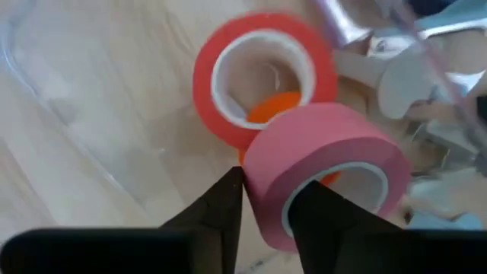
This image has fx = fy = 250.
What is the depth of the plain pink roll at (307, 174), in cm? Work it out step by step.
Physical size ~ 5.2 cm
Edge pixels: (249, 197), (392, 141)
Apparent size = sqrt((392 - 249)**2 + (197 - 141)**2) = 154 px
Depth = focal length * physical size / apparent size = 250 * 5.2 / 154 = 8.4 cm
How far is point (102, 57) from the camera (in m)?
0.151
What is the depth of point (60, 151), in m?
0.163
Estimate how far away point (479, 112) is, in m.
0.146
